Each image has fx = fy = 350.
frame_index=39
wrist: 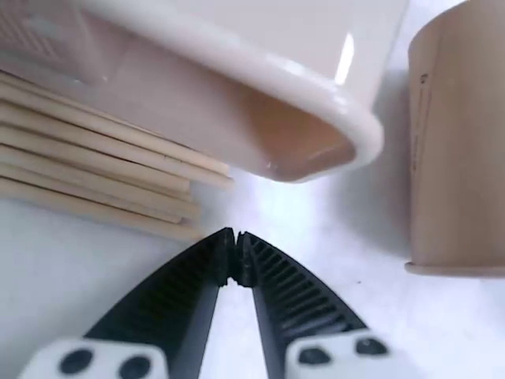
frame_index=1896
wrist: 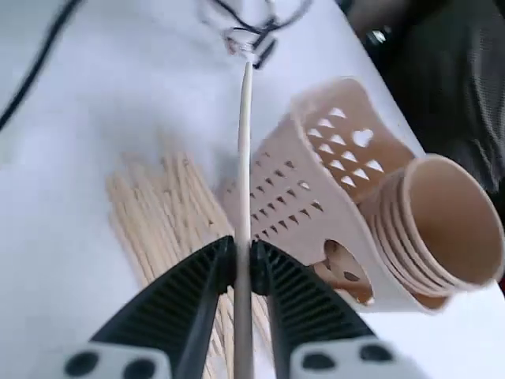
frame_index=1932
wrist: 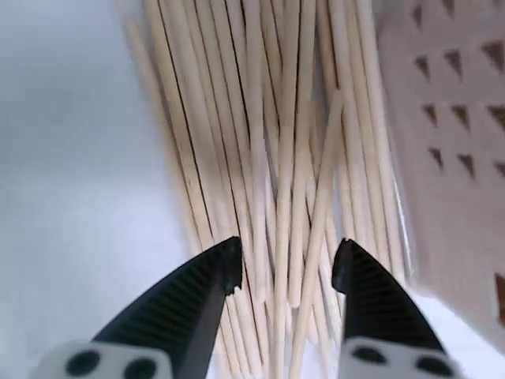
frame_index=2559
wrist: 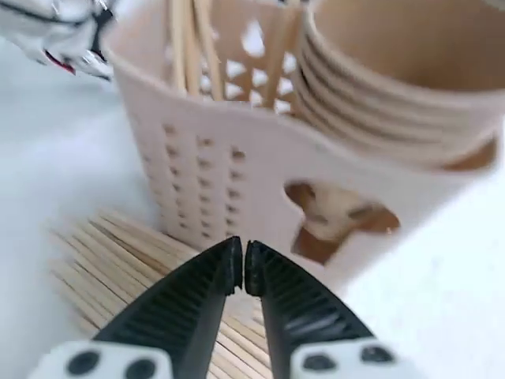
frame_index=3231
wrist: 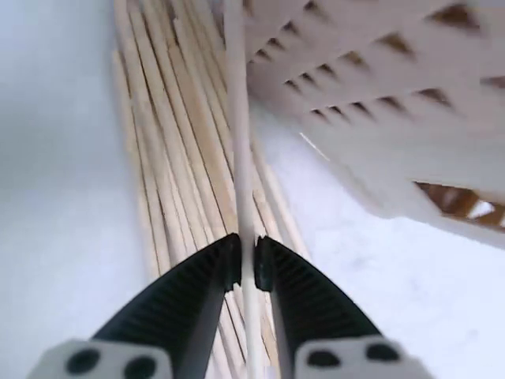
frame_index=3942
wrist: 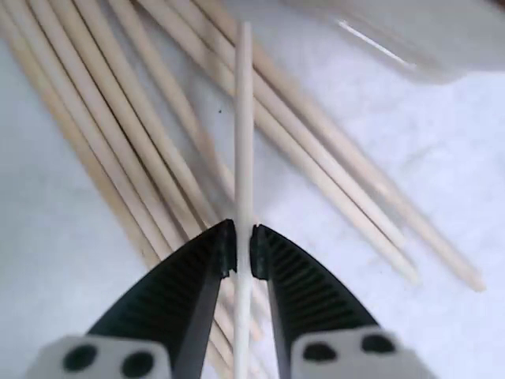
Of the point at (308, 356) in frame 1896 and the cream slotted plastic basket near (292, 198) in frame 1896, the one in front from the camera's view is the point at (308, 356) in frame 1896.
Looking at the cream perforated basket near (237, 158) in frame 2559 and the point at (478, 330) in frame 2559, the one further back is the point at (478, 330) in frame 2559.
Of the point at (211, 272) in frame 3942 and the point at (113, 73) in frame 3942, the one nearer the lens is the point at (211, 272) in frame 3942.
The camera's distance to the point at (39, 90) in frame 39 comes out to 12.5 centimetres.
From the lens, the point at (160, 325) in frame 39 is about 8.6 centimetres away.
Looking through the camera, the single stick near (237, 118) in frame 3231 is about 14.0 centimetres away.
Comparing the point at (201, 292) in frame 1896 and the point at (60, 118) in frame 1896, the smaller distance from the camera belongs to the point at (201, 292) in frame 1896.
